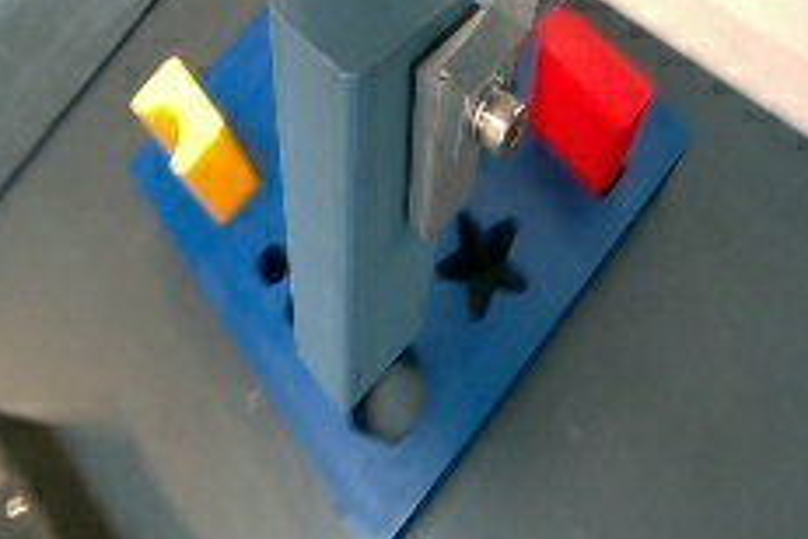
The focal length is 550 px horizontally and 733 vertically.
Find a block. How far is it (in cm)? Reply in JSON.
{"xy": [204, 155], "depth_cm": 27.2}
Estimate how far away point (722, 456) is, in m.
0.282
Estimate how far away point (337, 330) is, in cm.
15.3
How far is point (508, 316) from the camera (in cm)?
27.1
